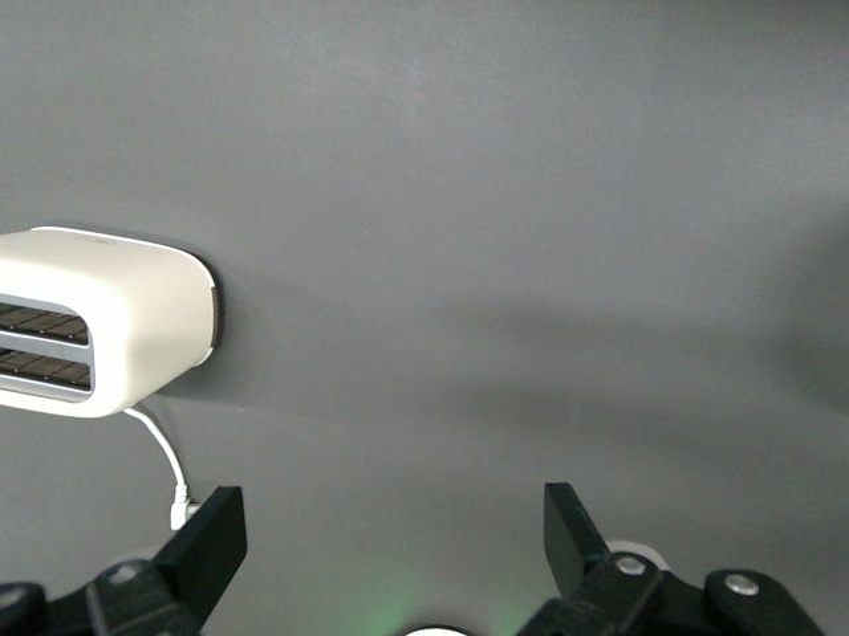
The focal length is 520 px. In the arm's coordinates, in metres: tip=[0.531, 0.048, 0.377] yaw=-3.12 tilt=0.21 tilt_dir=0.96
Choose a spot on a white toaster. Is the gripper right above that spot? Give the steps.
White toaster: pixel (100, 325)
Spot straight below the gripper: (464, 289)
Offset right in the image ≈ -0.282 m
Offset up in the image ≈ 0.002 m
Image right, in the arm's axes = (cos(yaw), sin(yaw)) = (cos(-3.12), sin(-3.12)) = (-1.000, -0.022)
Image up, in the arm's axes = (-sin(yaw), cos(yaw)) = (0.022, -1.000)
Move = offset right * image right + offset up * image up = -0.282 * (-1.000, -0.022) + 0.002 * (0.022, -1.000) = (0.282, 0.004) m
Target = tip + move = (0.531, 0.048) + (0.282, 0.004) = (0.813, 0.052) m
Length of the move = sqrt(0.282^2 + 0.004^2) = 0.282 m
Lined up (within 0.02 m)? 0.282 >= 0.02, so no
